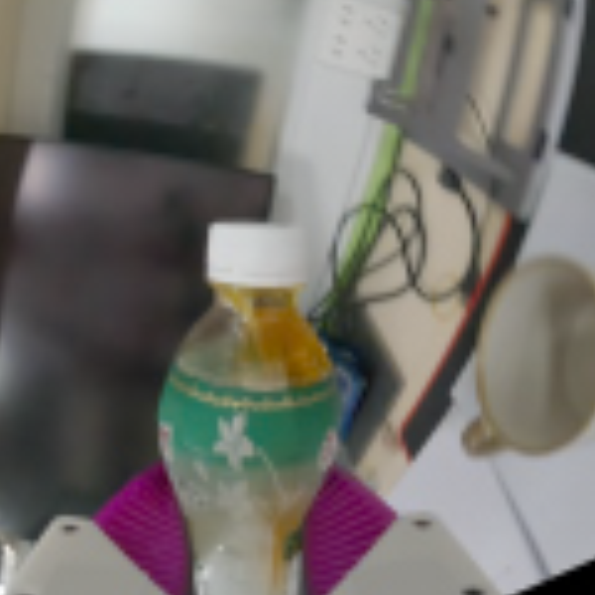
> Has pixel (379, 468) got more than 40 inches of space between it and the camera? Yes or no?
No.
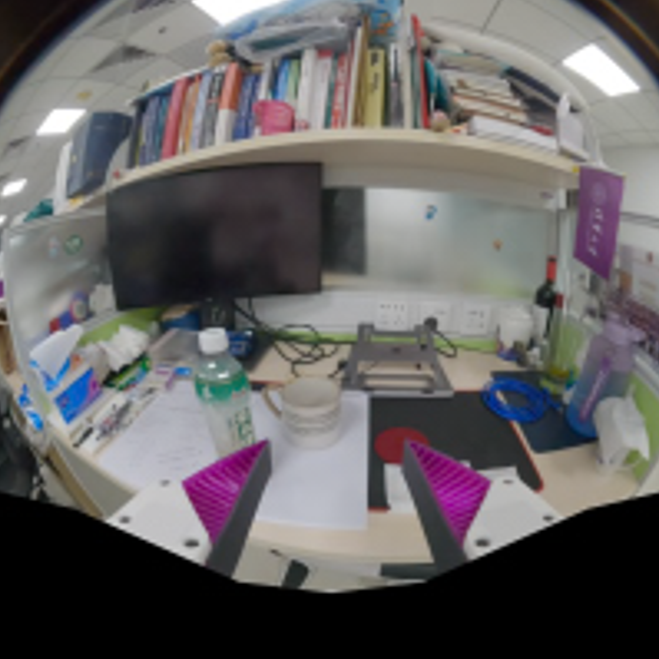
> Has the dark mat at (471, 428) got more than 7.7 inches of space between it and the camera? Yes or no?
Yes.
